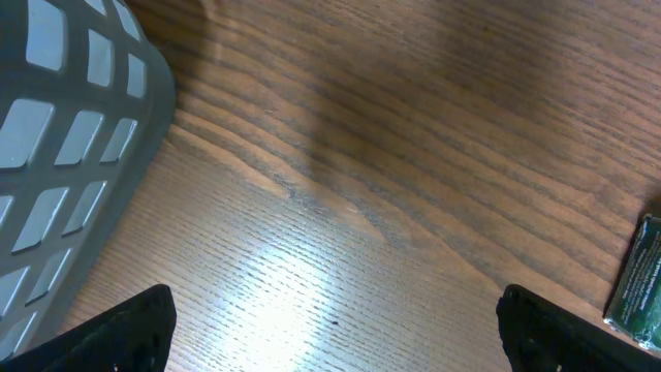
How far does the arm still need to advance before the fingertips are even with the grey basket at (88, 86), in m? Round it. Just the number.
0.05
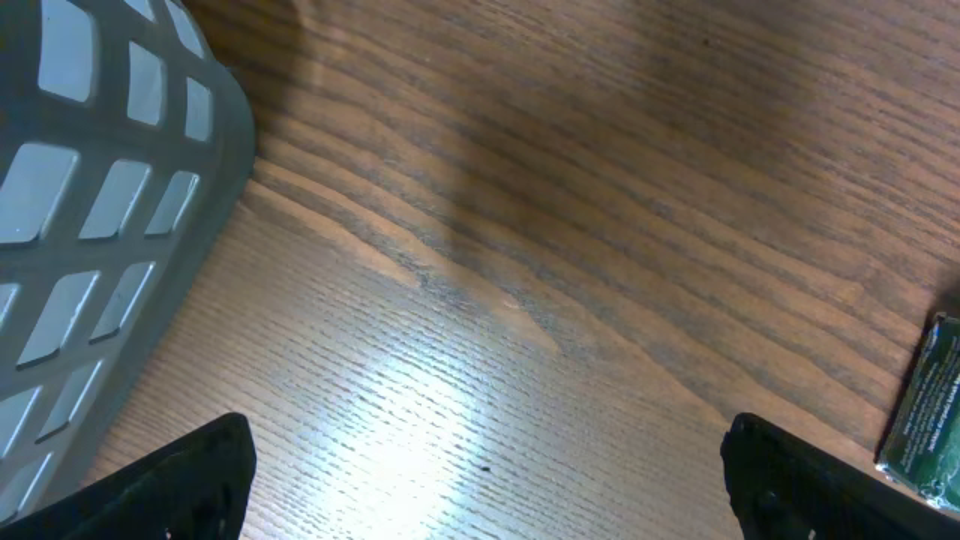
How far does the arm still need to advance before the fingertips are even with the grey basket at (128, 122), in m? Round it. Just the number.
0.05
